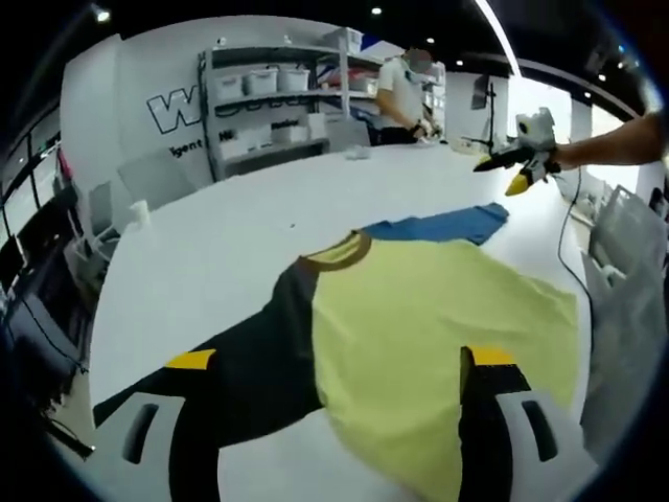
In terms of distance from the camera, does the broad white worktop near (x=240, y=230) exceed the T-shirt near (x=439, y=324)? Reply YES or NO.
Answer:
YES
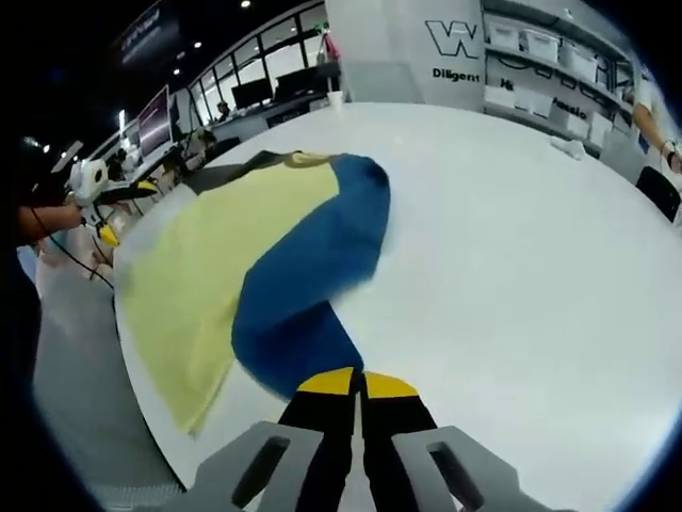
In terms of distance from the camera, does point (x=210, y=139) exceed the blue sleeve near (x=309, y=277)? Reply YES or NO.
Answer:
YES
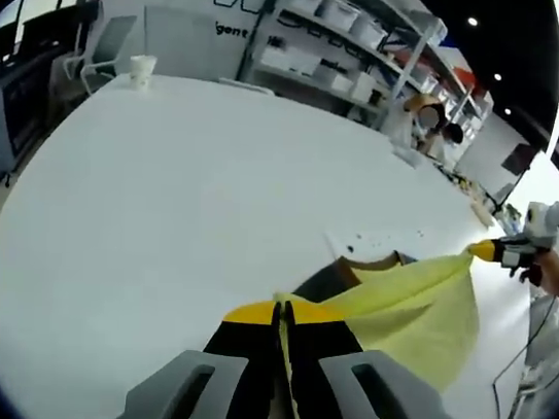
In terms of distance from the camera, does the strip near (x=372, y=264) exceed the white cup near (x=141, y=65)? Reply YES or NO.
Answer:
NO
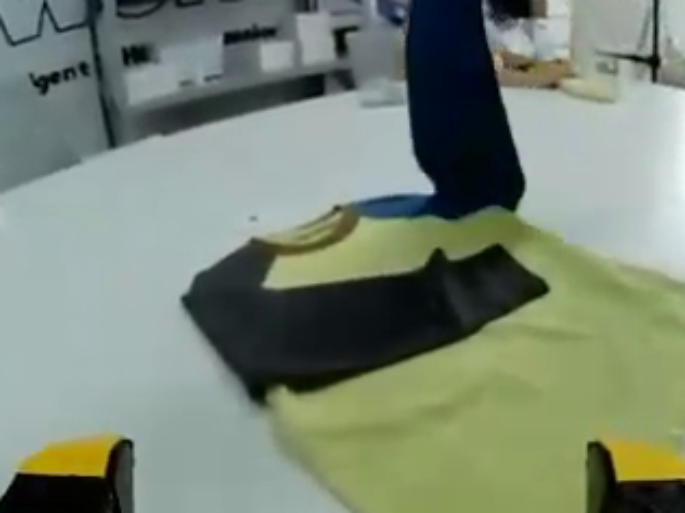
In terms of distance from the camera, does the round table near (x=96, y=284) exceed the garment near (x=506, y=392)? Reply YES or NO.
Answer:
YES
